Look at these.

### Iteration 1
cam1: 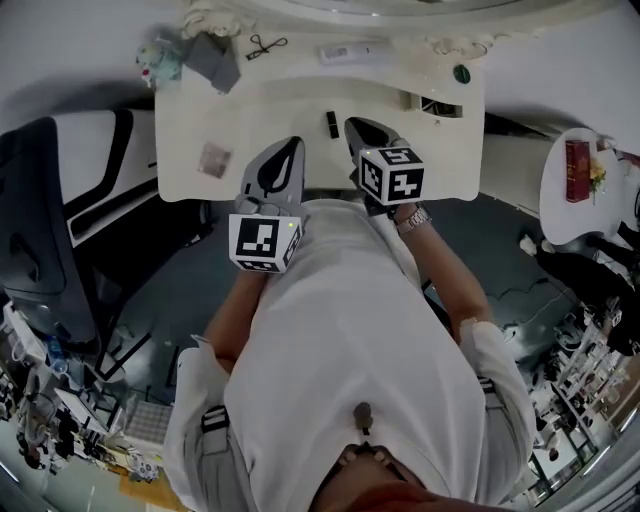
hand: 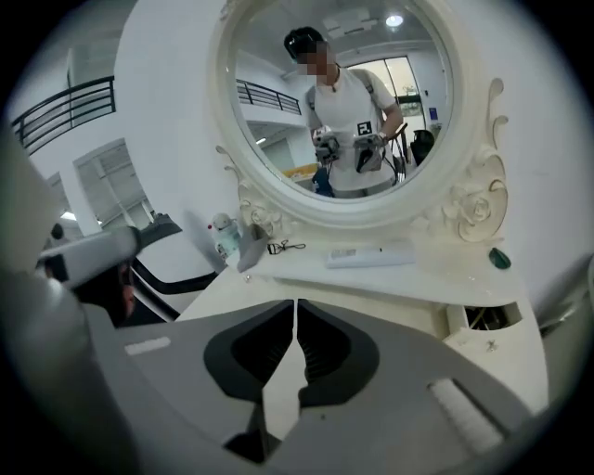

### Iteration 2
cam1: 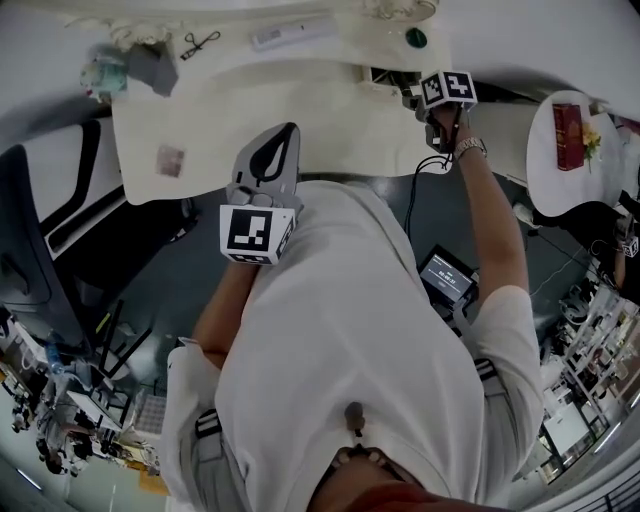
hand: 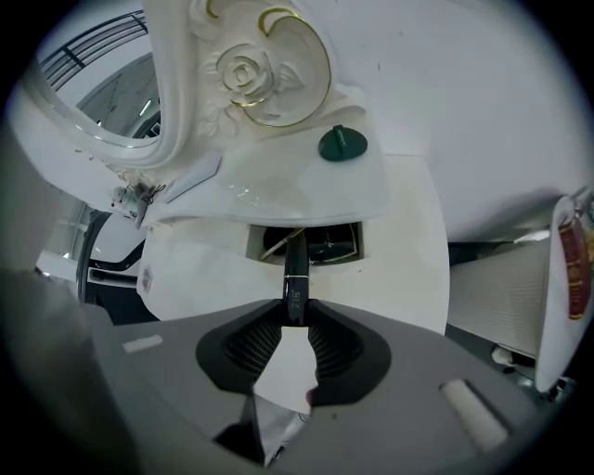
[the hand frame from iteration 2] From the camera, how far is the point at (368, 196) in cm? 11.8 centimeters
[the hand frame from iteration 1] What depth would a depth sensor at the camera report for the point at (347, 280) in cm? 24.4 centimeters
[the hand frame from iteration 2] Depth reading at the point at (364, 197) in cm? 11.9 centimeters
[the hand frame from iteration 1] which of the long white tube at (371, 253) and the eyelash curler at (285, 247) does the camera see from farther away the eyelash curler
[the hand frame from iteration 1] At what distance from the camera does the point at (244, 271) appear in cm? 35.6 centimeters
